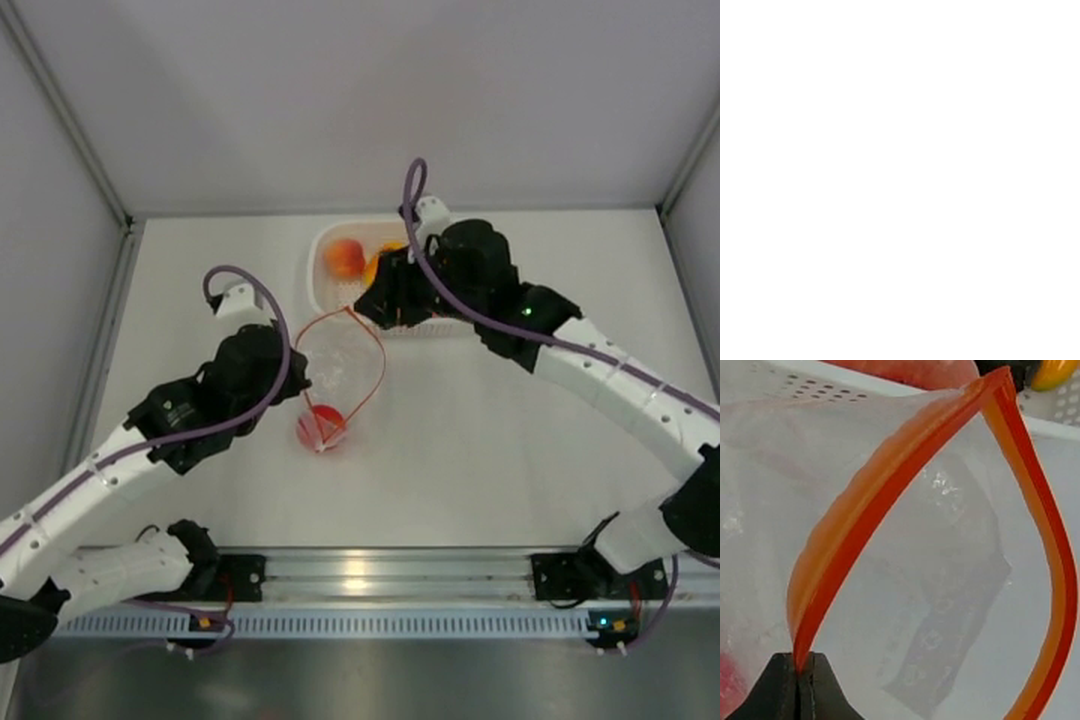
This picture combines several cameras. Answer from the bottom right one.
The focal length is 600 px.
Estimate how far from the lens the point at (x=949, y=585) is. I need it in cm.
~44.2 centimeters.
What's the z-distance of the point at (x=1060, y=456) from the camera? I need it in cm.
~53.6 centimeters.
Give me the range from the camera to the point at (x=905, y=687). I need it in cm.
~41.3 centimeters.
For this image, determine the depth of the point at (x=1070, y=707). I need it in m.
~0.494 meters.
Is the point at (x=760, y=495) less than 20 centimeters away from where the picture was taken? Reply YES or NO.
NO.
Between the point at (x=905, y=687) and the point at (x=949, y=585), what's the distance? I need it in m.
~0.081 meters.
